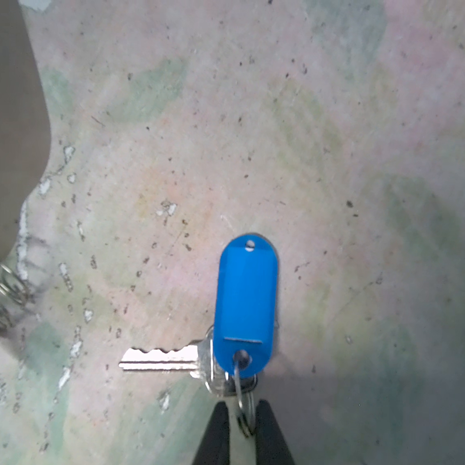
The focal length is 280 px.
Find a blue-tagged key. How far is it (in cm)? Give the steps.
Position in the image: (244, 322)
Edge pixels: (216, 303), (275, 308)
Apparent size = √((275 - 216)² + (308 - 303)²) = 59 px
True size ≈ 2.1 cm
Depth = focal length · true size / apparent size = 280 · 2.1 / 59 = 10.0 cm
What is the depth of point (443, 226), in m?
0.103
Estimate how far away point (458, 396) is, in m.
0.102
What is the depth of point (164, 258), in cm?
10.8
